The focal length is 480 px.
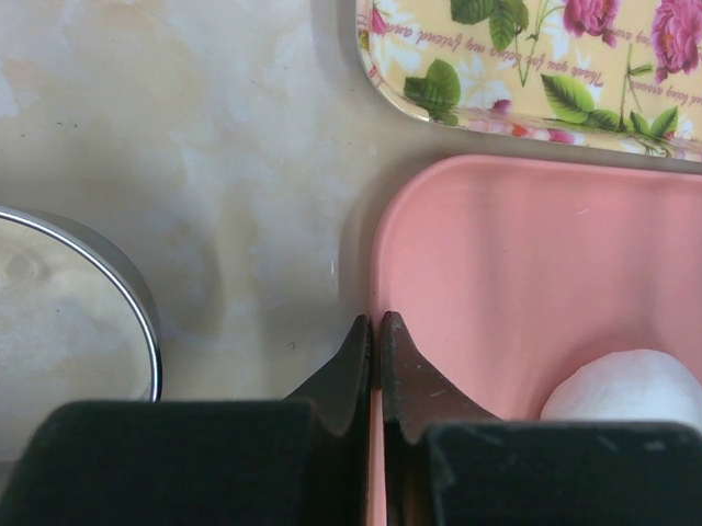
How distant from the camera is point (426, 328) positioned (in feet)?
0.52

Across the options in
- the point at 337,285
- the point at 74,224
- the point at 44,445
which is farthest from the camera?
the point at 337,285

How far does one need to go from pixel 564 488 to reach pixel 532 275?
0.15 metres

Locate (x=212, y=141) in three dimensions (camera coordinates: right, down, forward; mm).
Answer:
(-38, -34, 134)

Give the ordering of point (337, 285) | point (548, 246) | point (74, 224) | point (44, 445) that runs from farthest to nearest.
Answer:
point (548, 246) → point (337, 285) → point (74, 224) → point (44, 445)

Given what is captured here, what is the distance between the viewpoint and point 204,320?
13.8cm

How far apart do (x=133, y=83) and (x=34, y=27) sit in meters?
0.02

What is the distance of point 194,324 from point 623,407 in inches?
5.62

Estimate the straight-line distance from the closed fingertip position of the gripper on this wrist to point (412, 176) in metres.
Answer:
0.05

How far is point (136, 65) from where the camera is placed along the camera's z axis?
12.7 cm

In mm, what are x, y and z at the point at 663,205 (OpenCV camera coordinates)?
(128, -24, 185)

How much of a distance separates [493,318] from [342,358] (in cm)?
7.9

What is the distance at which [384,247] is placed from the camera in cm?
14.9

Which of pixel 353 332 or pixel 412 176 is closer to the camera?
pixel 353 332

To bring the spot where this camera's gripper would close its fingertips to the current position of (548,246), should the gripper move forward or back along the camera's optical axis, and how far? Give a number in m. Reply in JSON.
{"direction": "forward", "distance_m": 0.021}

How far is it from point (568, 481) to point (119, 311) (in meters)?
0.13

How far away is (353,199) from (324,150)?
0.057 feet

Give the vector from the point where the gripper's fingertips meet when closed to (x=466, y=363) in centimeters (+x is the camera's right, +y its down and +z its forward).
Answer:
(3.1, 1.6, 1.5)

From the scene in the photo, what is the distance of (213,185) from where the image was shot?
0.445ft

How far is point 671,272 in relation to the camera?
0.626 feet

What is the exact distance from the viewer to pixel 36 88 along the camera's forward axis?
12.1 cm

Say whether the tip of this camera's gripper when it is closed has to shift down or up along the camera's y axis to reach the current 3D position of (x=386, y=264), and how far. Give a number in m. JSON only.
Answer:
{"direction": "up", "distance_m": 0.019}

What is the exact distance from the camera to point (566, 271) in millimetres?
173

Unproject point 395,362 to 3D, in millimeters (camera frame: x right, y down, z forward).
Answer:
(10, 21, 102)

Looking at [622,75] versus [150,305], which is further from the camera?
[622,75]

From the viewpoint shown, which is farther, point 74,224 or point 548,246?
point 548,246

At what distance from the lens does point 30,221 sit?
11.9cm
